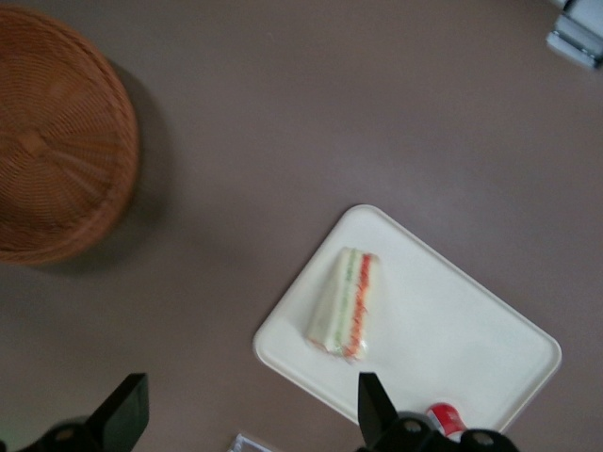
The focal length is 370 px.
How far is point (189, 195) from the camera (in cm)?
48.5
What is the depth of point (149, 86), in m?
0.465
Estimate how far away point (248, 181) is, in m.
0.484
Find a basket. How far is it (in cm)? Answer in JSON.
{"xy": [68, 121], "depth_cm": 45.2}
